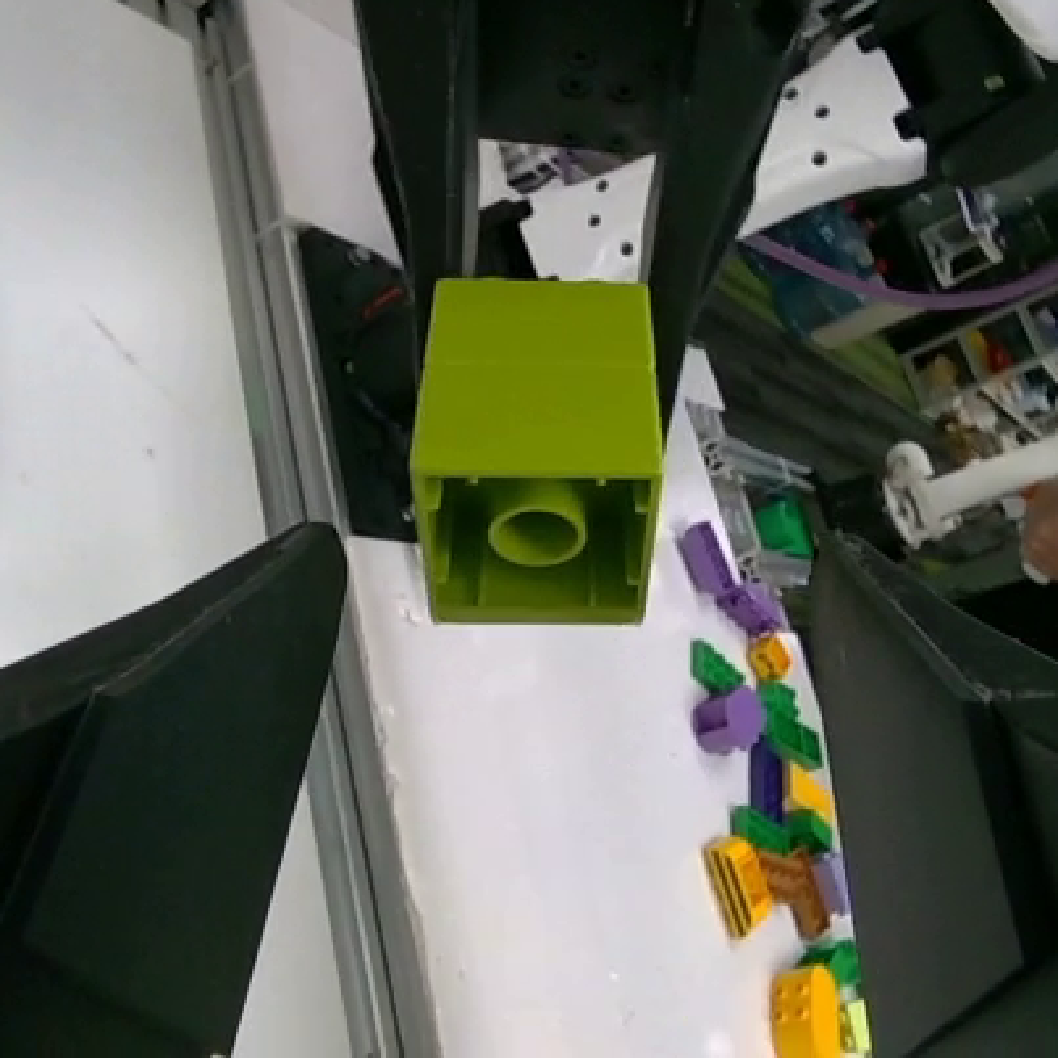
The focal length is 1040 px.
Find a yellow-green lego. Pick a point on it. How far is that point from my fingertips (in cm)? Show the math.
Where the fingertips would meet: pixel (561, 553), depth ≈ 14.9 cm
Yellow-green lego: pixel (536, 442), depth ≈ 13.4 cm
Forward = object depth - fingertip depth = 13.4 - 14.9 = -1.5 cm
Right of the fingertips ≈ -0.3 cm
Down from the fingertips ≈ -1.6 cm
Total distance = sqrt(forward^2 + right^2 + down^2) = sqrt((-1.5)^2 + (-0.3)^2 + (-1.6)^2) = 2.2 cm
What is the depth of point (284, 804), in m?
0.123
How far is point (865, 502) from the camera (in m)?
1.175
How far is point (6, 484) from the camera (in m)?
0.406
